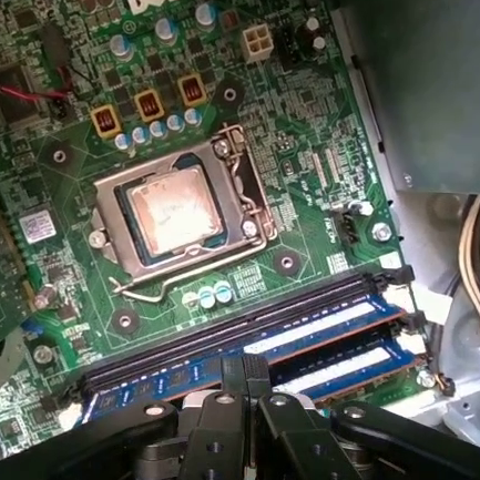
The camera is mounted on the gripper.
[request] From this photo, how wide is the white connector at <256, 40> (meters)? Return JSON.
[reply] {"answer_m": 0.012}
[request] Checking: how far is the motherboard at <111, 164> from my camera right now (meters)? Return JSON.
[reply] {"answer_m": 0.182}
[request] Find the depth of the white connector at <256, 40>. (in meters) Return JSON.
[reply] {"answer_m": 0.166}
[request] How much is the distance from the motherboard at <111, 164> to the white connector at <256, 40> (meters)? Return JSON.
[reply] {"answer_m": 0.075}
